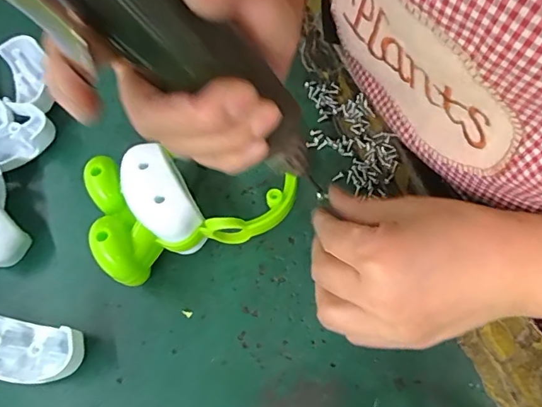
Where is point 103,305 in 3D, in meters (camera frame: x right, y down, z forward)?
(-0.106, 0.065, 0.310)

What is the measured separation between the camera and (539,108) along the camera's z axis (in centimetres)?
16.1

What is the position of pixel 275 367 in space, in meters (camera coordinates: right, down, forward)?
(0.003, 0.097, 0.276)

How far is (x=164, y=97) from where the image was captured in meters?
0.185

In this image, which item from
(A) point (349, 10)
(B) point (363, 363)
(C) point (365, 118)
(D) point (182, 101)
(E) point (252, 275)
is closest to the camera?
(D) point (182, 101)

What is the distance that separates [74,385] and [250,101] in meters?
0.208

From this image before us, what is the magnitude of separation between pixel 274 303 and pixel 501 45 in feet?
0.651

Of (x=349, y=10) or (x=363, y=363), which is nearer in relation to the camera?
(x=349, y=10)

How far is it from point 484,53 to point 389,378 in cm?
18.8

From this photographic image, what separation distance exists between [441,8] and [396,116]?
11.0 cm

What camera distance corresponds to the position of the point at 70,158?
14.15 inches

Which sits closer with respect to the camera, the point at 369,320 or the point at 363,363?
the point at 369,320

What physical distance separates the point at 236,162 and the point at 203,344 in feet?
0.431

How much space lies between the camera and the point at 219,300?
29.8cm

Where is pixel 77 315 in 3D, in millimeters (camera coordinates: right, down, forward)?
(-120, 70, 307)

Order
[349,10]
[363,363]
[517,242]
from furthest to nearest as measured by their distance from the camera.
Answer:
[363,363]
[349,10]
[517,242]

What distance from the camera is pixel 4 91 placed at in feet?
1.272

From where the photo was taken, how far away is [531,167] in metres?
0.183

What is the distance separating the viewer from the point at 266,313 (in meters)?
0.290

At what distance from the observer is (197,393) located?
0.907ft

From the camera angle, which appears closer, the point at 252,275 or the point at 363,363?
the point at 363,363

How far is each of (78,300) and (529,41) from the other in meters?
0.291

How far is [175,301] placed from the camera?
0.301m
